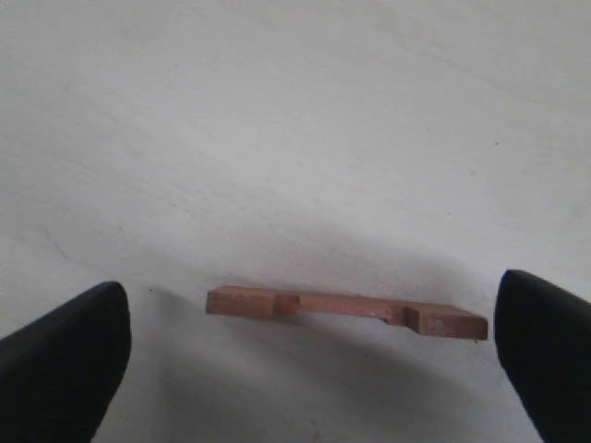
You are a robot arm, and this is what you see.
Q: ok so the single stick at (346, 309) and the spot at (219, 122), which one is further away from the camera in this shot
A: spot at (219, 122)
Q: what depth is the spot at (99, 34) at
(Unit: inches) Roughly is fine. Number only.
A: 7
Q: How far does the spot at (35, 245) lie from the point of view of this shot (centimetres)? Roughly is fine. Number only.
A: 15
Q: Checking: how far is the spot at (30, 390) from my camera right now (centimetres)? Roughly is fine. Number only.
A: 8
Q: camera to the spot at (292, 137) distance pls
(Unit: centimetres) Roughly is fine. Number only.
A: 16
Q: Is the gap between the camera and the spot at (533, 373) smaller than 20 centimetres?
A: Yes.
